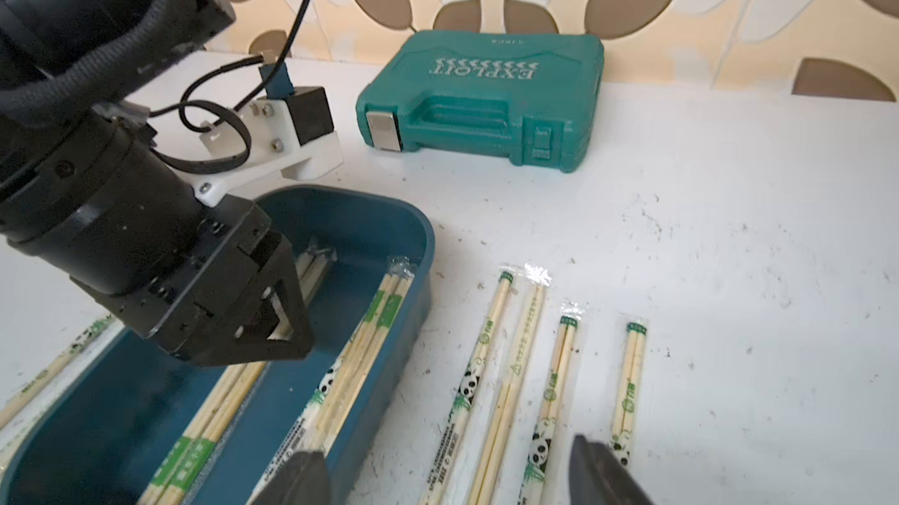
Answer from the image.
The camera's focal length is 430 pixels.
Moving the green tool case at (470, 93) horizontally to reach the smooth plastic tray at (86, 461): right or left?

left

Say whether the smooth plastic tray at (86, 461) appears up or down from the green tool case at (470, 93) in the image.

down

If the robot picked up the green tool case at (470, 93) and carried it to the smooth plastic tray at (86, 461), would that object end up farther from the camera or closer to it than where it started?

closer

